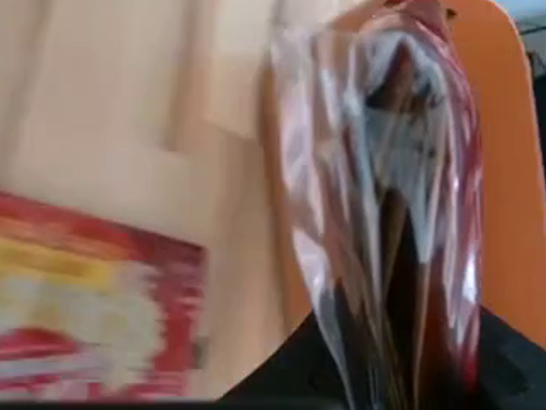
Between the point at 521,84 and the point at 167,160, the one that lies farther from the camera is the point at 521,84.
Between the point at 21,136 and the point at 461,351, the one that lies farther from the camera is the point at 21,136.
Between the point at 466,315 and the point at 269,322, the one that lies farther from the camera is the point at 269,322.
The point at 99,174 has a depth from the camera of 285 millimetres.
